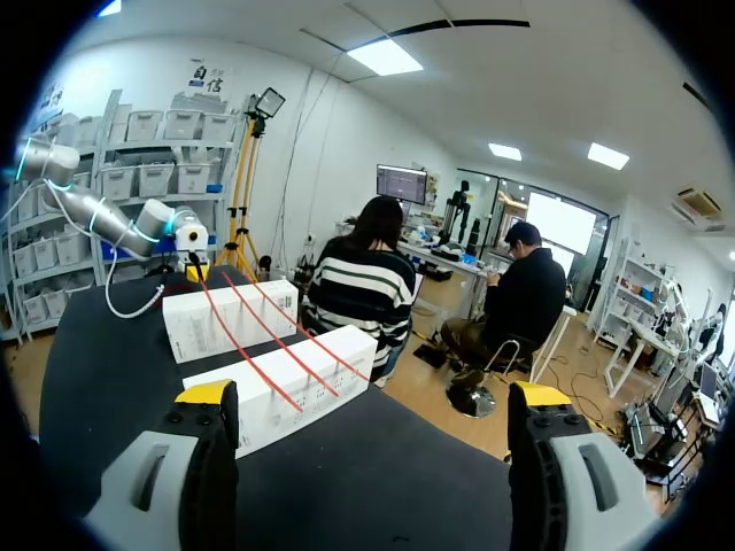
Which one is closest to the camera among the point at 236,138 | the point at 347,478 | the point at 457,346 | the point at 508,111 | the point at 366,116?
the point at 347,478

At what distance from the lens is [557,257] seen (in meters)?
1.532

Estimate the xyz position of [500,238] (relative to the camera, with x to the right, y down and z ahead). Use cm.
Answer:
(272.8, -92.7, 467.3)

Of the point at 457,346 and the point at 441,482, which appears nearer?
the point at 441,482

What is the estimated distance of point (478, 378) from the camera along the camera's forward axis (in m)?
1.320

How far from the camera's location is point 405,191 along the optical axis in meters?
2.390

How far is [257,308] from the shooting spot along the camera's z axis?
0.419 m

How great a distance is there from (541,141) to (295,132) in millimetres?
3443

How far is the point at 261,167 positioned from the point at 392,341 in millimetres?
2259

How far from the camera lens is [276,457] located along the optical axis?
23.7 centimetres

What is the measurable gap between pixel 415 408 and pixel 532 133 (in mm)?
3716

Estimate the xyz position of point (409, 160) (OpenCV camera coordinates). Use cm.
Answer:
(63.5, -216.3, 391.7)

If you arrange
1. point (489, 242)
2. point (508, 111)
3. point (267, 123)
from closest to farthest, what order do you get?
point (267, 123) → point (508, 111) → point (489, 242)

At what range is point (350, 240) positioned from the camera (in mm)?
895

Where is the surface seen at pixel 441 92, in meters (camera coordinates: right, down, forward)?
(0.860, -2.398, 2.295)

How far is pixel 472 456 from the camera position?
0.921 feet

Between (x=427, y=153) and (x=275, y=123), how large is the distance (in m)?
3.189

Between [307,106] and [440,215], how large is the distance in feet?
12.370

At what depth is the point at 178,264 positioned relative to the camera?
1.383 ft

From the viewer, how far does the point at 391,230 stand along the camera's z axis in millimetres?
873

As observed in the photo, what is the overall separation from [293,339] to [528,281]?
3.508 feet

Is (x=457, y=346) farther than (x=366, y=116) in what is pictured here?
No

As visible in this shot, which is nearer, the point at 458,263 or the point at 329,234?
the point at 458,263
